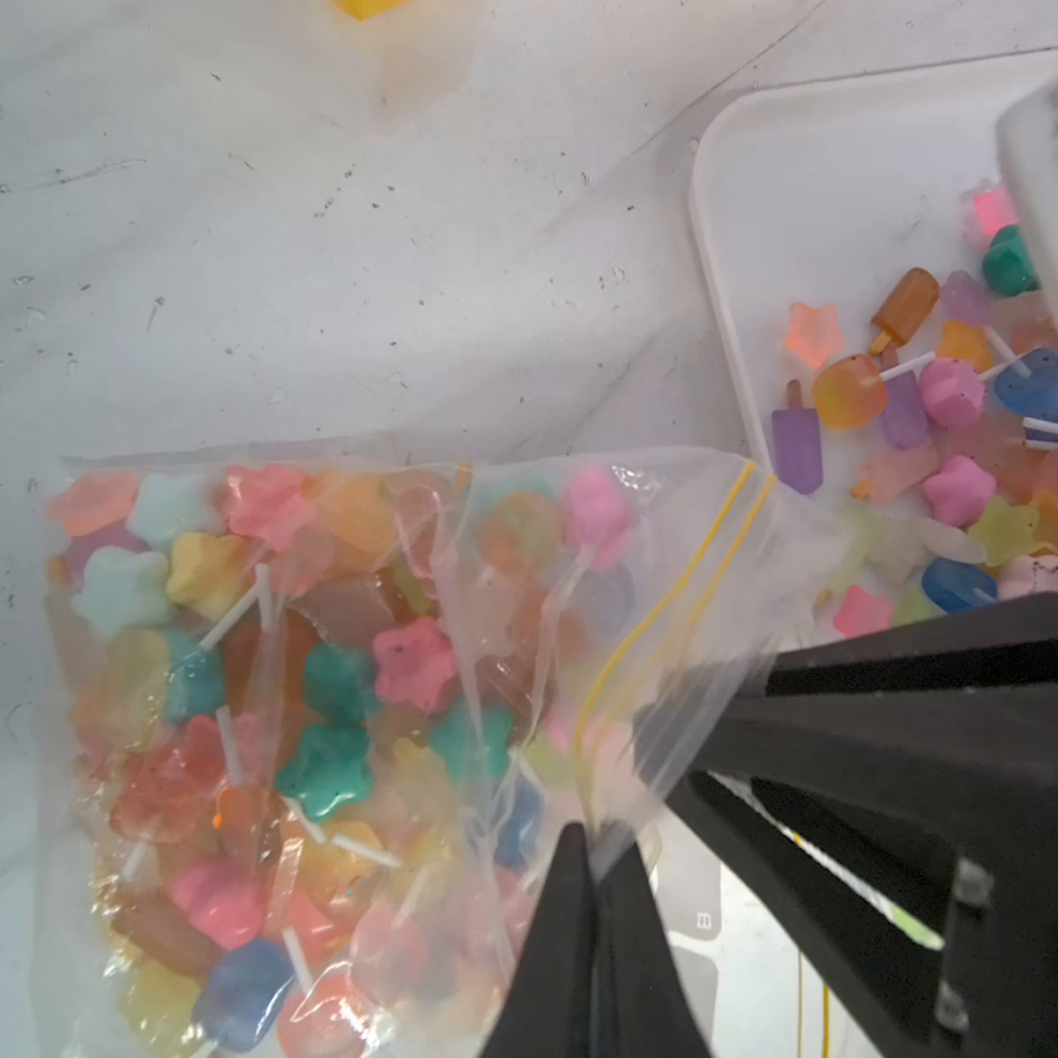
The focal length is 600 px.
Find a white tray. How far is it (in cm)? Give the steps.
Location: (837, 170)
Edge pixels: (776, 89), (946, 275)
Size in the image = √((946 − 776)² + (275 − 89)²) = 252 px
True size ≈ 8.6 cm
Distance = focal length × true size ÷ size in the image = 600 × 8.6 ÷ 252 = 20.5 cm
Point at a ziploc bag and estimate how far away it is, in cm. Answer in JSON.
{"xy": [366, 659], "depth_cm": 15.4}
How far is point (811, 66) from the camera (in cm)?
21.8
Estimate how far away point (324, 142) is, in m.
0.187
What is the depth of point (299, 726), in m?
0.152
